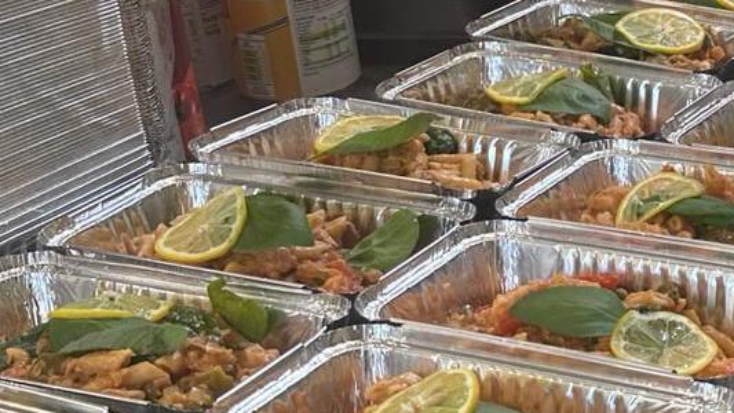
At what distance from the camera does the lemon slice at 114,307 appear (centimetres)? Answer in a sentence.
Looking through the camera, the lemon slice at 114,307 is about 89.7 centimeters away.

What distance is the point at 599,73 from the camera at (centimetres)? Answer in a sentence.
Judging by eye, the point at 599,73 is 114.2 centimeters from the camera.

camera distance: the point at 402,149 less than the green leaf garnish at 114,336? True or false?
false

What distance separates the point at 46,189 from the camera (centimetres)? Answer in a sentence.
The distance between the lens and the point at 46,189 is 97.8 centimeters.

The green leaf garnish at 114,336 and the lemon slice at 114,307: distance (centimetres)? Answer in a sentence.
From the green leaf garnish at 114,336 to the lemon slice at 114,307 it is 3.3 centimeters.

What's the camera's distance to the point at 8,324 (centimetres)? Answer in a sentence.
The z-distance from the camera to the point at 8,324 is 94.2 centimeters.

